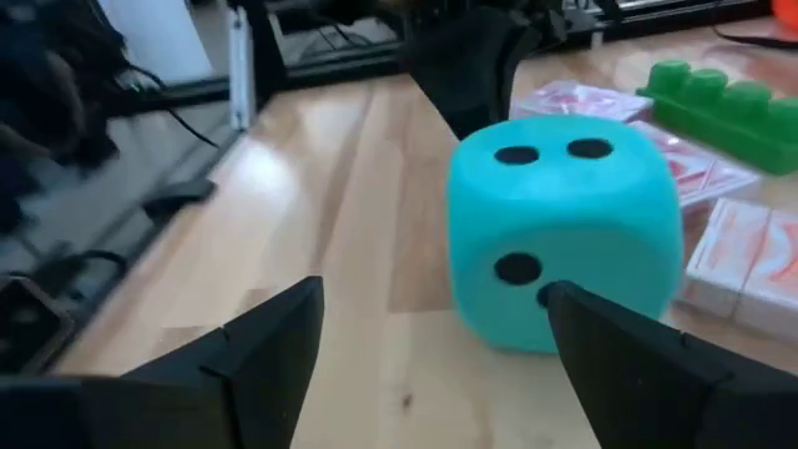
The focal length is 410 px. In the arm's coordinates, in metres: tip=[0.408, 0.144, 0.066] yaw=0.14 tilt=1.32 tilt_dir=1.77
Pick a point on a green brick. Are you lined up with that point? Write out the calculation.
Green brick: pixel (730, 116)
Going straight down, the gripper lands at: (468, 444)
Error right in the picture ~ 0.197 m
Error up in the picture ~ 0.179 m
Picture right, in the arm's axes = (cos(yaw), sin(yaw)) = (cos(0.14), sin(0.14)) = (0.990, 0.140)
Picture up, in the arm's axes = (-sin(yaw), cos(yaw)) = (-0.140, 0.990)
Move = error right * picture right + error up * picture up = 0.197 * (0.990, 0.140) + 0.179 * (-0.140, 0.990) = (0.170, 0.205) m
Goal = tip + move = (0.408, 0.144) + (0.170, 0.205) = (0.578, 0.349) m
Distance to move = sqrt(0.170**2 + 0.205**2) = 0.266 m
Lined up (within 0.02 m)? 0.266 >= 0.02, so no
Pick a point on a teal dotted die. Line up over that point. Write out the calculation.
Teal dotted die: pixel (564, 197)
Going straight down, the gripper lands at: (468, 444)
Error right in the picture ~ 0.043 m
Error up in the picture ~ 0.035 m
Picture right, in the arm's axes = (cos(yaw), sin(yaw)) = (cos(0.14), sin(0.14)) = (0.990, 0.140)
Picture up, in the arm's axes = (-sin(yaw), cos(yaw)) = (-0.140, 0.990)
Move = error right * picture right + error up * picture up = 0.043 * (0.990, 0.140) + 0.035 * (-0.140, 0.990) = (0.038, 0.041) m
Goal = tip + move = (0.408, 0.144) + (0.038, 0.041) = (0.446, 0.185) m
Distance to move = sqrt(0.038**2 + 0.041**2) = 0.056 m
Lined up to begin with (within 0.02 m)? 0.056 >= 0.02, so no
